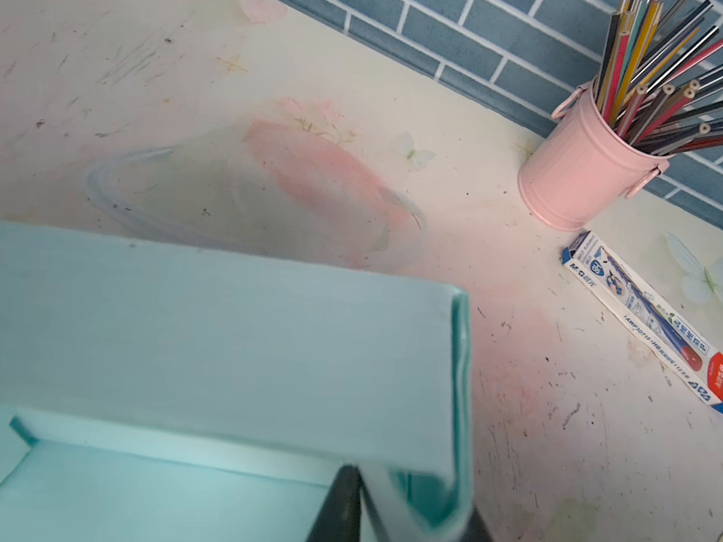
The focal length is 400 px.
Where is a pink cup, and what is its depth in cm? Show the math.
Pixel: (583, 166)
Edge pixels: (538, 217), (615, 134)
Apparent size = √((615 − 538)² + (217 − 134)²) = 113 px
Actual size ≈ 10.8 cm
Distance from the camera = focal length × actual size / apparent size = 400 × 10.8 / 113 = 38.2 cm
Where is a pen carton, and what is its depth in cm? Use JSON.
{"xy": [660, 327], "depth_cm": 38.7}
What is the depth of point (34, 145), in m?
0.303
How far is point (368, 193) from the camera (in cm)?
37.5
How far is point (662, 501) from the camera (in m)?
0.326
